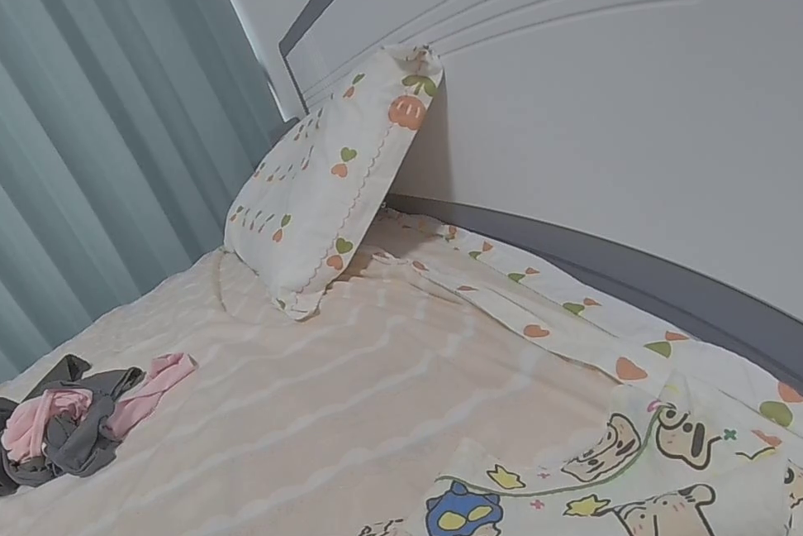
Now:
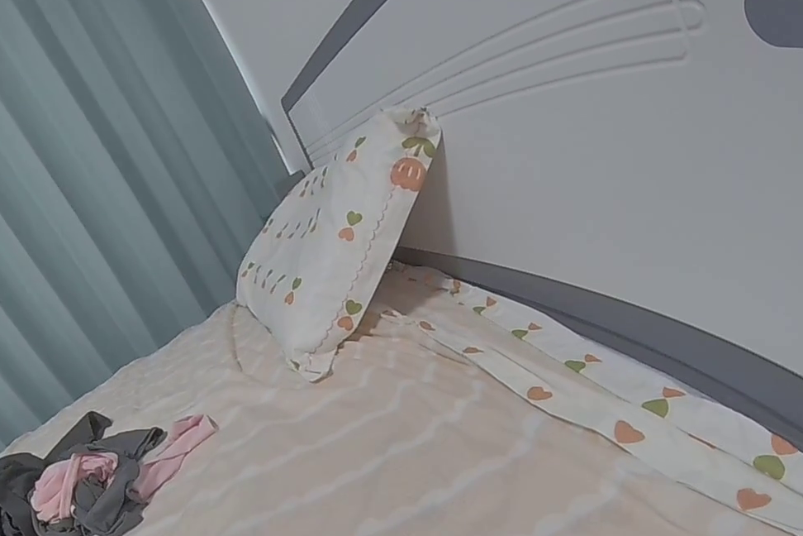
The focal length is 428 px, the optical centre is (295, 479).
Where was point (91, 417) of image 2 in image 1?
[69, 360]
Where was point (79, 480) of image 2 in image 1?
[51, 417]
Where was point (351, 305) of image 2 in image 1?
[341, 244]
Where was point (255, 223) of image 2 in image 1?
[247, 170]
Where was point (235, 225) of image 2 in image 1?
[227, 178]
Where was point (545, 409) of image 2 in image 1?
[543, 345]
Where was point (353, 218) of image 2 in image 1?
[348, 155]
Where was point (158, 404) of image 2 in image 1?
[138, 346]
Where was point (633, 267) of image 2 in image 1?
[637, 210]
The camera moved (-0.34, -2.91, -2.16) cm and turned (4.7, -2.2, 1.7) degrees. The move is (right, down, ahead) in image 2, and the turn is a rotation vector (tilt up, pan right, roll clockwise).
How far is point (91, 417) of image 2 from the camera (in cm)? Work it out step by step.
Same point in image 1: (69, 360)
Lens distortion: too large to triangulate
Depth ≈ 85.7 cm
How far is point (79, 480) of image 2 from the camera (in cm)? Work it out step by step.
Same point in image 1: (51, 417)
Lens distortion: too large to triangulate
Depth ≈ 52.6 cm
